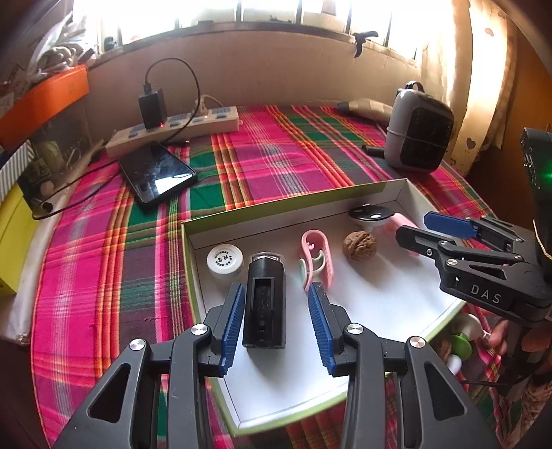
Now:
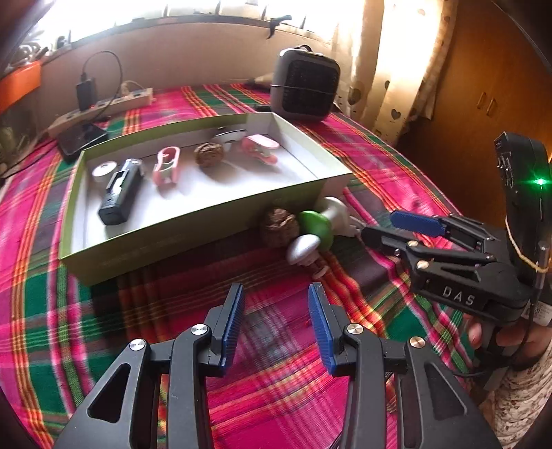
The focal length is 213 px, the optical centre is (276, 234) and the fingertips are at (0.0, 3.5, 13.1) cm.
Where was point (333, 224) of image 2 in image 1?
[470, 339]
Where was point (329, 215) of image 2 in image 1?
[468, 332]
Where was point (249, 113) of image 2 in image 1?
[389, 182]
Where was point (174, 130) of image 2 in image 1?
[307, 201]
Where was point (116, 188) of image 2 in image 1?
[267, 311]
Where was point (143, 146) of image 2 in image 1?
[269, 219]
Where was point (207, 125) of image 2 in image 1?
[345, 196]
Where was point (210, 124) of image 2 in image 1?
[349, 194]
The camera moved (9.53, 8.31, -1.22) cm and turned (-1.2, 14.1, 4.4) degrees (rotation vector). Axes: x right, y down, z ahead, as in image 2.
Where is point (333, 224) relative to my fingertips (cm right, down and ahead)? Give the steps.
Match in image 1: (470, 339)
Lens distortion: too large to triangulate
Estimated depth ≈ 15.7 cm
Right of the camera = (x - centre x) * depth / focal length = (333 - 276) * 15.7 / 213 = 4.2 cm
Down from the camera = (y - centre y) * depth / focal length = (224 - 234) * 15.7 / 213 = -0.7 cm
Offset = (right, down, depth) - fingertips = (4.2, -0.7, 15.7) - (0.0, 3.5, 13.1) = (4.2, -4.2, 2.6) cm
Between the fingers? no
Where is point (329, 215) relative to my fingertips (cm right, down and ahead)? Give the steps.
Match in image 1: (468, 332)
Lens distortion: too large to triangulate
Estimated depth ≈ 15.8 cm
Right of the camera = (x - centre x) * depth / focal length = (329 - 276) * 15.8 / 213 = 3.9 cm
Down from the camera = (y - centre y) * depth / focal length = (215 - 234) * 15.8 / 213 = -1.4 cm
Offset = (right, down, depth) - fingertips = (3.9, -1.4, 15.8) - (0.0, 3.5, 13.1) = (3.9, -4.9, 2.7) cm
Between the fingers? no
